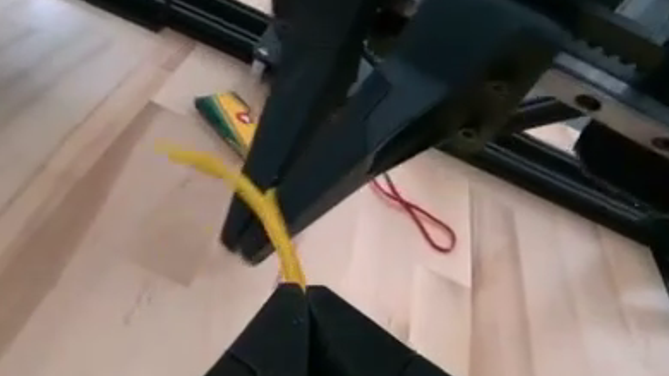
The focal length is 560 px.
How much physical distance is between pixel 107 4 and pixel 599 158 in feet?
1.511

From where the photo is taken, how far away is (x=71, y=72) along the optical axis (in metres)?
0.406

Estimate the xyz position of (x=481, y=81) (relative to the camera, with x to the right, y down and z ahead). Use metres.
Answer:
(0.033, -0.024, 0.135)

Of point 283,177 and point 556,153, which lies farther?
point 556,153

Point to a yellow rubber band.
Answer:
(273, 220)

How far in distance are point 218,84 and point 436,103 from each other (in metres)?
0.374

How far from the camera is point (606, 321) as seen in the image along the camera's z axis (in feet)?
1.503

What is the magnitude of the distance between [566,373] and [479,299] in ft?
0.240

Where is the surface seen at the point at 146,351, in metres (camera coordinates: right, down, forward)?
(-0.097, 0.084, 0.272)

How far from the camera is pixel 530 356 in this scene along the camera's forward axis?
1.289 ft

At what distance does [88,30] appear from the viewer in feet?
1.500

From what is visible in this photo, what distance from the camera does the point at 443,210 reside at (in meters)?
0.476

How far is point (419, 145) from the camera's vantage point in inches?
6.00

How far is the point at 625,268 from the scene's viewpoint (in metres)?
0.530

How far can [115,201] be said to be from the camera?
1.098 ft

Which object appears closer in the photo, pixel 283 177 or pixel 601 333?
pixel 283 177

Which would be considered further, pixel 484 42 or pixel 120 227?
pixel 120 227

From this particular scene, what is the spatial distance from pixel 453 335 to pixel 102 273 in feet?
0.745
